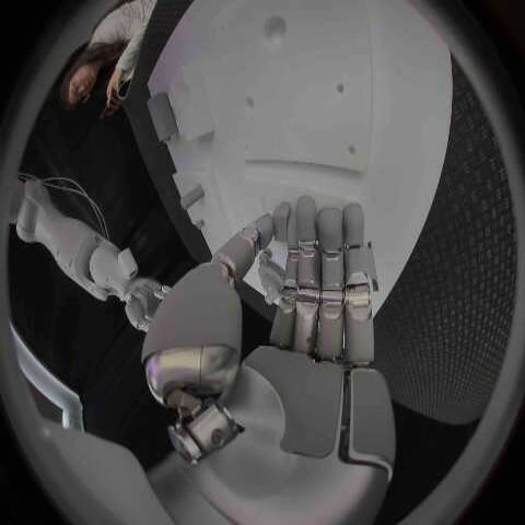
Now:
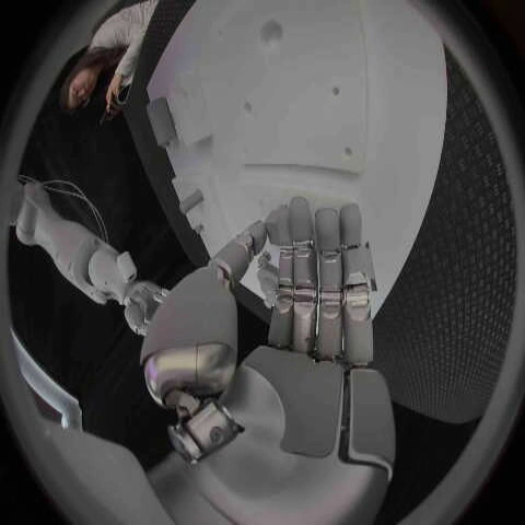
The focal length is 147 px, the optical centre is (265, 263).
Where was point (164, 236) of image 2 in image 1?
[165, 232]
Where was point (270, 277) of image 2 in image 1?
[271, 273]
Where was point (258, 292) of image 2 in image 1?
[259, 288]
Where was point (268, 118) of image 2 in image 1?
[271, 114]
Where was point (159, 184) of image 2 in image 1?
[159, 179]
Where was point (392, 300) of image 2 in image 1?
[392, 300]
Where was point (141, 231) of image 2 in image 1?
[142, 226]
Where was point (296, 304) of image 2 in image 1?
[299, 304]
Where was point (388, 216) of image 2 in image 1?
[391, 216]
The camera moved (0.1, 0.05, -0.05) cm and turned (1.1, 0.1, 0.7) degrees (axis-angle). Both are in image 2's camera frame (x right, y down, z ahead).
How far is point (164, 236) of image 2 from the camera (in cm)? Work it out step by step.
In image 1: (165, 232)
Lens distortion: too large to triangulate
Estimated depth ≈ 106.4 cm
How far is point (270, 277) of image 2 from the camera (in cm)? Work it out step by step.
In image 1: (271, 273)
Lens distortion: small
Corrected for the turn = (271, 273) rotated by (-1.1, -0.1, -0.7) degrees = (271, 276)
Disparity in x = 271 - 270 = 1 px, too small to triangulate
Estimated depth ≈ 21.1 cm
